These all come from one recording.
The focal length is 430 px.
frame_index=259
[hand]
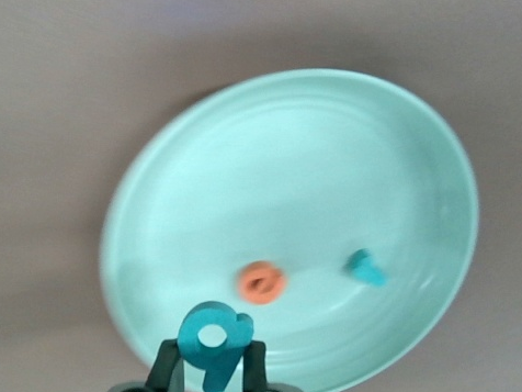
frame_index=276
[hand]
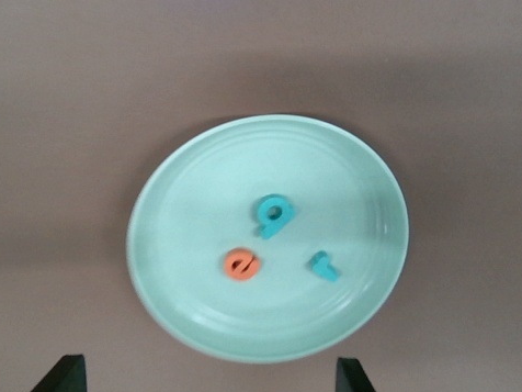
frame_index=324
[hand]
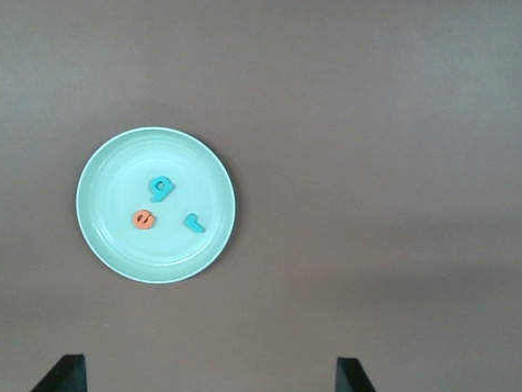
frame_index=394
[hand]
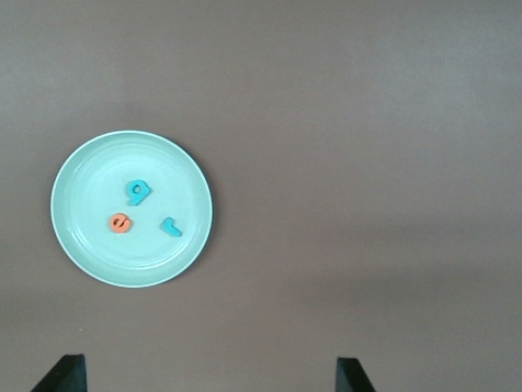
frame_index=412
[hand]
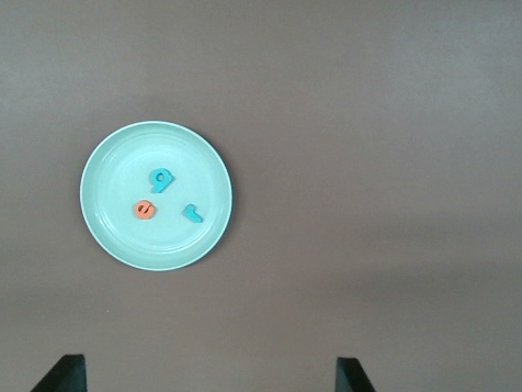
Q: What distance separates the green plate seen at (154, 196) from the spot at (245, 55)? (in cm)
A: They're about 21.9 centimeters apart.
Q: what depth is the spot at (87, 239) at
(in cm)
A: Close to 58.0 centimeters.
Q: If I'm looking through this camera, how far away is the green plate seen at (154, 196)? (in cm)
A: It's 57.0 centimeters away.
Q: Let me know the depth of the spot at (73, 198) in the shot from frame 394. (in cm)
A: Estimated at 52.4 centimeters.
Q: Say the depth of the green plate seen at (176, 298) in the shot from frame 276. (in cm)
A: Roughly 32.2 centimeters.
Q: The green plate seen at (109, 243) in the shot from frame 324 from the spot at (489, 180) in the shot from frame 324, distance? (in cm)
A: About 50.1 centimeters, straight-line.
